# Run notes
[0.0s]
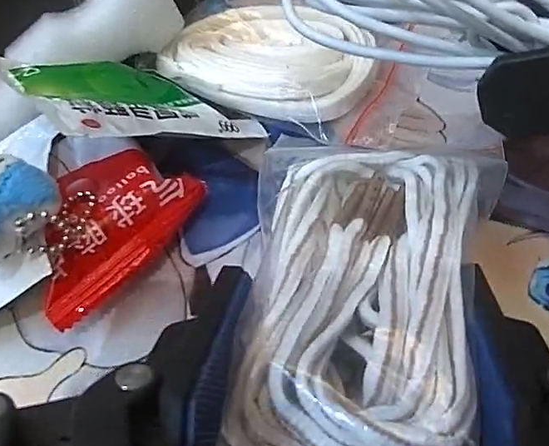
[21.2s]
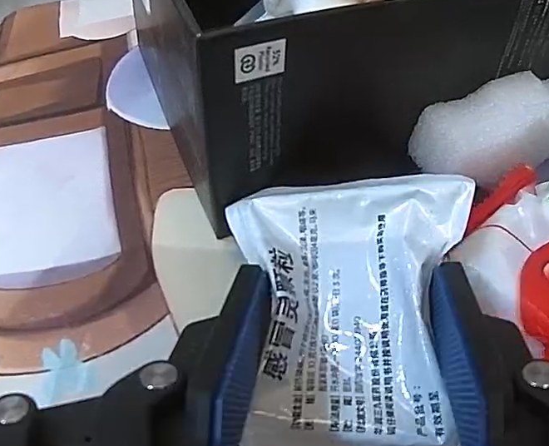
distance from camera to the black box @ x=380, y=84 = 140 mm
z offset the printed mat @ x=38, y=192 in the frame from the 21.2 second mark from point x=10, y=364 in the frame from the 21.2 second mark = 40 mm
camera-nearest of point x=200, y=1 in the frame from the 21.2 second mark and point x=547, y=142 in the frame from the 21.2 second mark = point x=547, y=142 in the frame from the 21.2 second mark
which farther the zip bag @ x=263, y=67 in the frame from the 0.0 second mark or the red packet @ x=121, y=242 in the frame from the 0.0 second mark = the zip bag
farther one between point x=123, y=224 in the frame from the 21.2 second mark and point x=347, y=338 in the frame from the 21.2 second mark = point x=123, y=224 in the frame from the 21.2 second mark
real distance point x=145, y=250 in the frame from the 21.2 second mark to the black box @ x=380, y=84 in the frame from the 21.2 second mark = 89 mm
